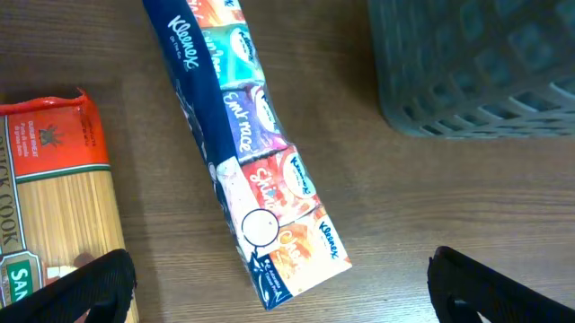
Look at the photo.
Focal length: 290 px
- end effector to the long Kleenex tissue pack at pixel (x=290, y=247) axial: 9.2 centimetres.
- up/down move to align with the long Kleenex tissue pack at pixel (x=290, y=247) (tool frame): Down 7.6 centimetres.
